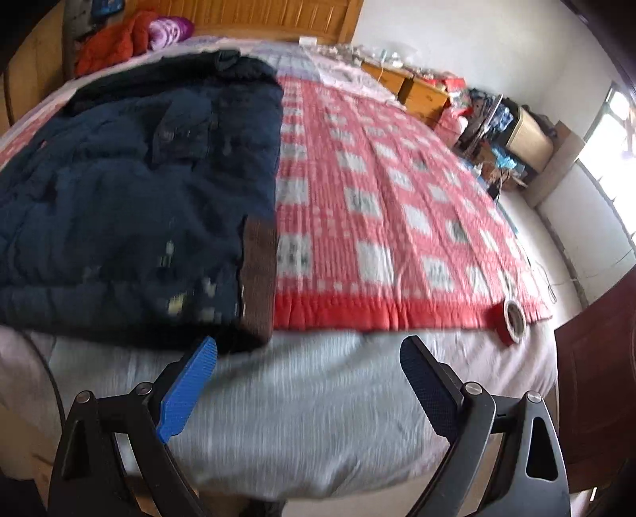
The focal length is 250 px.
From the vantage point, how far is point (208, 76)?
1.096 ft

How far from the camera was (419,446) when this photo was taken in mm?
132

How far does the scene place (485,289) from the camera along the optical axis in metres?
0.241

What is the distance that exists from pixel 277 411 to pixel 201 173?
18.3 centimetres

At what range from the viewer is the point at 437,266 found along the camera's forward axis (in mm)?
233

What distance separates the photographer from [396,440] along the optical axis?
0.132 metres

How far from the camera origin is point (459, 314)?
207mm

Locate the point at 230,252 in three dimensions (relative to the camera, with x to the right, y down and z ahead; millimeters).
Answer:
(-47, -8, 133)

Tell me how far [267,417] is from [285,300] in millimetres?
80

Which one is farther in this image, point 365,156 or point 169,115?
point 365,156

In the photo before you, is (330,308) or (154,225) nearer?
(154,225)

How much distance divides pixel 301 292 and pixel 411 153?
37.4 centimetres

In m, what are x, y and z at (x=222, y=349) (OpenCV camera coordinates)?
(-0.054, 0.050, 0.130)

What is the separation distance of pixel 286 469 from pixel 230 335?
0.310 ft

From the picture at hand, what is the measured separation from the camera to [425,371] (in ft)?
0.268

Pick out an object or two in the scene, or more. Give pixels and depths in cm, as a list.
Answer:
- tape roll (514, 320): 22.0 cm

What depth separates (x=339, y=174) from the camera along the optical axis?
0.272 meters

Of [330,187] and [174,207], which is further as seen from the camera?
[330,187]
